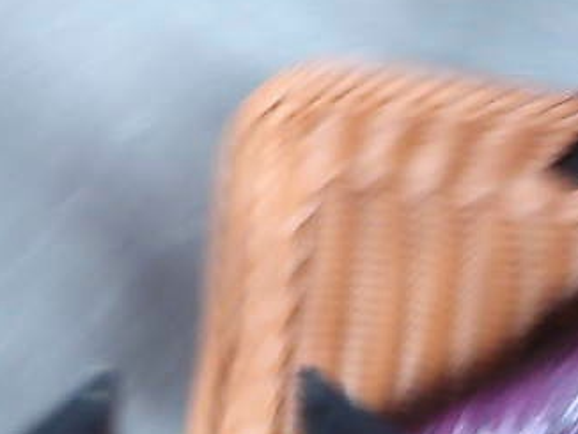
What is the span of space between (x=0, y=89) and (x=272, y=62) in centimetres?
17.1

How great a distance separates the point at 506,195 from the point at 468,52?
17.1cm

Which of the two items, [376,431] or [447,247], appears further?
[447,247]

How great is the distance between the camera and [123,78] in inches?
19.27

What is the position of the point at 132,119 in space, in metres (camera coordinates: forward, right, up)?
(0.482, -0.095, 0.059)

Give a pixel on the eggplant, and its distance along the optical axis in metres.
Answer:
(573, 381), 0.301 metres

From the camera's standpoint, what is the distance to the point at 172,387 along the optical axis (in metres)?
0.436

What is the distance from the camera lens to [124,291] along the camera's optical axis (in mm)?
454

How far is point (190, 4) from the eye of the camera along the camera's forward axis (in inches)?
19.67

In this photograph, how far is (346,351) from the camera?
31.8 centimetres

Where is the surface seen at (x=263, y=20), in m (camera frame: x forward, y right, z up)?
(0.493, -0.016, 0.120)

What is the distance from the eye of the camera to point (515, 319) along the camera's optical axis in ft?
1.090

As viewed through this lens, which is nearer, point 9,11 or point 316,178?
point 316,178

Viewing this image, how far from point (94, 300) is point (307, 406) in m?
0.363

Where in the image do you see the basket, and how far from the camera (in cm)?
(389, 211), 32.8 cm

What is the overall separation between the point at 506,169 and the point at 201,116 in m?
0.209

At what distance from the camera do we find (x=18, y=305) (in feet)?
1.494

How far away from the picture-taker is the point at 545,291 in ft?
1.104
